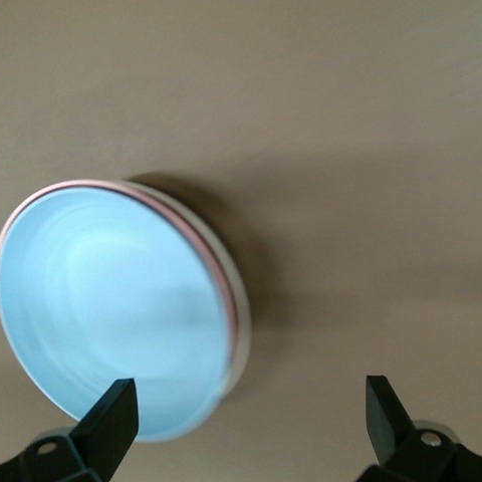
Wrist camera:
Q: Give the end-effector-frame move to the blue plate at 108,296, all three parts.
A: 11.9 centimetres left, then 0.1 centimetres up, then 14.0 centimetres forward
